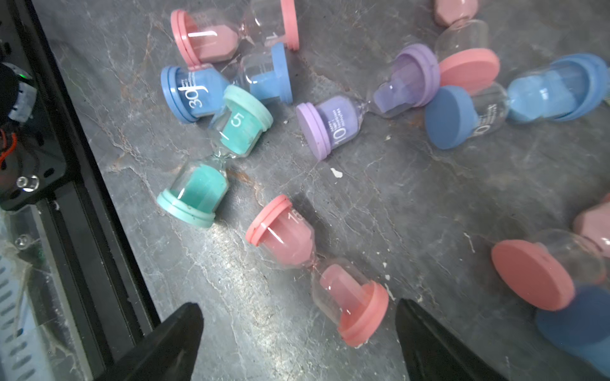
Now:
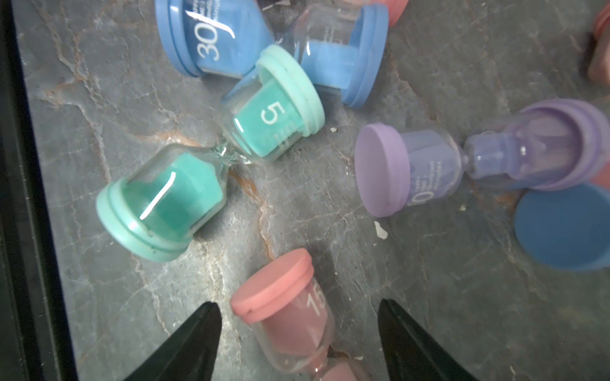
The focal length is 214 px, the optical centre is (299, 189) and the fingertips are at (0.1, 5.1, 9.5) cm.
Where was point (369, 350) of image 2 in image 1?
[356, 256]
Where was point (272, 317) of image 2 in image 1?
[269, 232]
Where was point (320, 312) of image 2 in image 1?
[299, 222]
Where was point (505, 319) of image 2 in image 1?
[447, 201]
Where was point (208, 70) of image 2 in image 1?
[199, 115]
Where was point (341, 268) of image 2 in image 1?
[318, 206]
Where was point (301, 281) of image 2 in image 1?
[280, 205]
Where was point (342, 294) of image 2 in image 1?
[324, 223]
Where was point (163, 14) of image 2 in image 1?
[167, 93]
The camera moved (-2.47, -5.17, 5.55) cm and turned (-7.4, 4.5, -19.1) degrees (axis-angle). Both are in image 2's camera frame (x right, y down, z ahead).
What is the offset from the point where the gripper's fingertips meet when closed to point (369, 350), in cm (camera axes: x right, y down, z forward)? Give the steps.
Match in image 1: (356, 256)
Lens distortion: small
Corrected for the turn = (356, 256) rotated by (7.4, -4.5, 19.1) degrees = (318, 238)
Parallax in y = 238 − 350 = -112 px
Pixels from centre = 238 − 189 = 49 px
Depth = (focal length × move down − pixels from centre × move ahead) ÷ parallax = (214 × (-5.17) − 49 × 5.55) ÷ (-112) = (-1106.38 − 271.95) ÷ (-112) = -1378.33 ÷ (-112) = 12.3 cm
Right of the camera ≈ 4.1 cm
Down from the camera ≈ 8.7 cm
From the fingertips = (right, down, depth) − fingertips = (4.1, 8.7, 12.3) − (0.1, 5.1, 9.5) = (4.0, 3.6, 2.8) cm
If I closed now, would that point be between the fingertips? no
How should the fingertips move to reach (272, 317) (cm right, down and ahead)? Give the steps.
Match in image 1: (269, 232)
Lens distortion: small
Corrected for the turn = (269, 232) rotated by (7.4, -4.5, 19.1) degrees = (245, 190)
Parallax in y = 190 − 317 = -127 px
Pixels from centre = 190 − 189 = 1 px
Depth = (focal length × move down − pixels from centre × move ahead) ÷ parallax = (214 × (-5.17) − 1 × 5.55) ÷ (-127) = (-1106.38 − 5.55) ÷ (-127) = -1111.93 ÷ (-127) = 8.8 cm
Right of the camera ≈ -1.1 cm
Down from the camera ≈ 4.9 cm
From the fingertips = (right, down, depth) − fingertips = (-1.1, 4.9, 8.8) − (0.1, 5.1, 9.5) = (-1.2, -0.2, -0.7) cm
If I closed now, would that point be between the fingertips? yes
